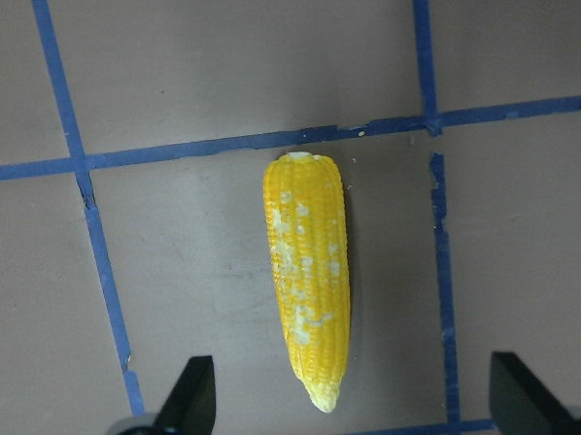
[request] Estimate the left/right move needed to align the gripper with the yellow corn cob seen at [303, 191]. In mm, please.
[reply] 19 millimetres left.
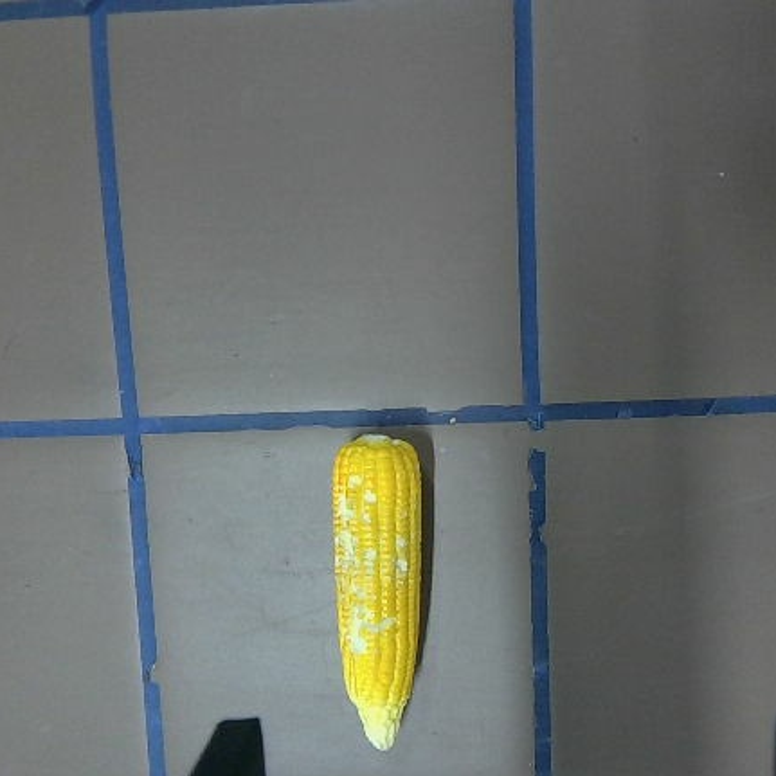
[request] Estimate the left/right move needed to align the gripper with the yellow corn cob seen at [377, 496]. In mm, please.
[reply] 52 millimetres left.
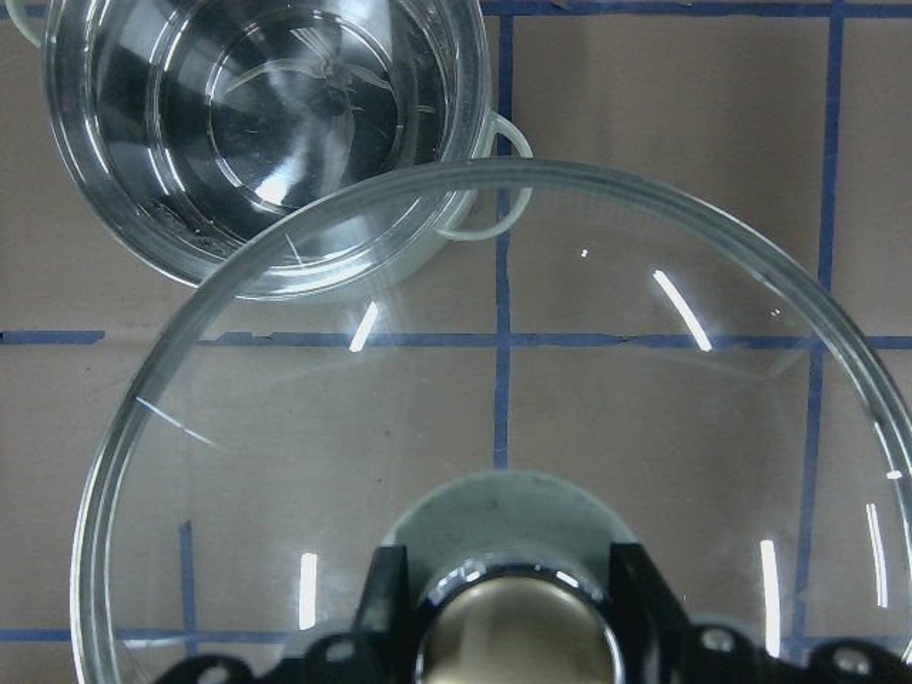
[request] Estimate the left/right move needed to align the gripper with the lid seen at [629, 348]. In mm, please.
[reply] 114 millimetres right.
